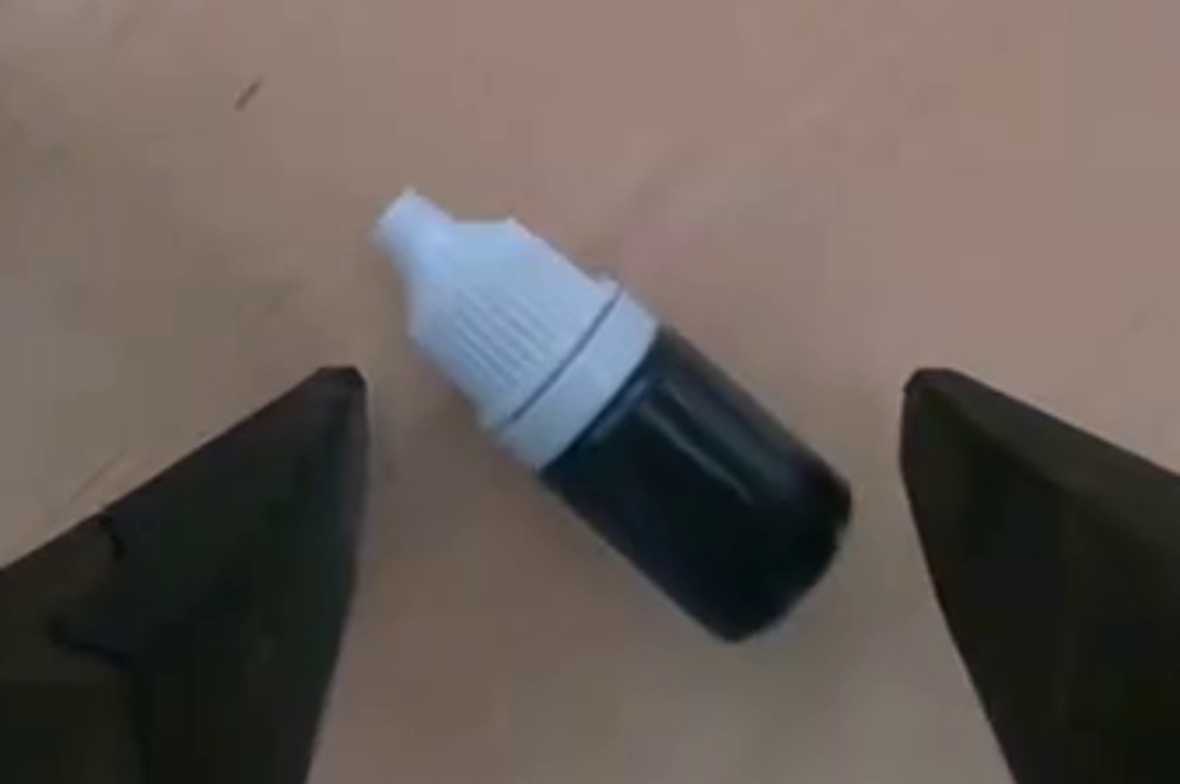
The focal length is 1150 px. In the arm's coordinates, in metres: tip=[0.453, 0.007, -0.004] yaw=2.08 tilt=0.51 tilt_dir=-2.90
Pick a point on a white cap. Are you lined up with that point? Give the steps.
White cap: pixel (523, 330)
Where the gripper would land: (618, 429)
Gap right in the image ≈ -0.011 m
Gap up in the image ≈ 0.009 m
Image right, in the arm's axes = (cos(yaw), sin(yaw)) = (cos(2.08), sin(2.08)) = (-0.487, 0.873)
Image up, in the arm's axes = (-sin(yaw), cos(yaw)) = (-0.873, -0.487)
Move = gap right * image right + gap up * image up = -0.011 * (-0.487, 0.873) + 0.009 * (-0.873, -0.487) = (-0.002, -0.014) m
Goal = tip + move = (0.453, 0.007) + (-0.002, -0.014) = (0.451, -0.007) m
Distance to move = sqrt((-0.002)^2 + (-0.014)^2) = 0.014 m
Lined up (within 0.02 m)? 0.014 < 0.02, so yes
